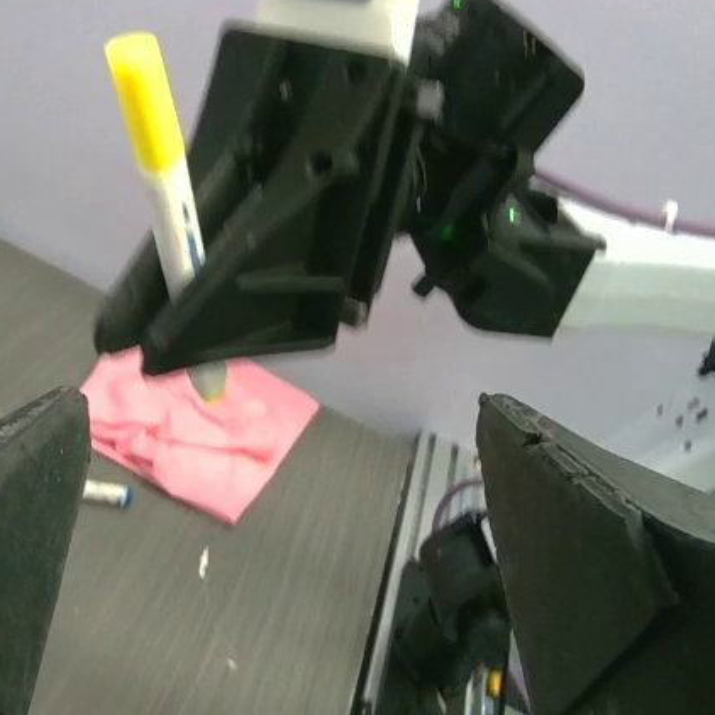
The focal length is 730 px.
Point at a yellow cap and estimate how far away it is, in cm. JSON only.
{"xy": [136, 58], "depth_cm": 16.5}
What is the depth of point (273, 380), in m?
0.833
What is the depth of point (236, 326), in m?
0.222
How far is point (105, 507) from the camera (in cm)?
62.1
